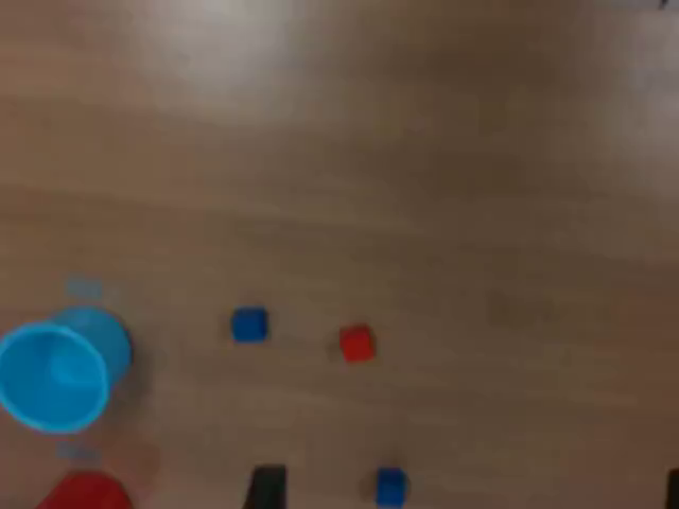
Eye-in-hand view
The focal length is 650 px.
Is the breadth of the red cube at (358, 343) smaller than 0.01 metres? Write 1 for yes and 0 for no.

0

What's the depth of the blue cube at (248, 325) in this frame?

The blue cube at (248, 325) sits about 0.564 metres away.

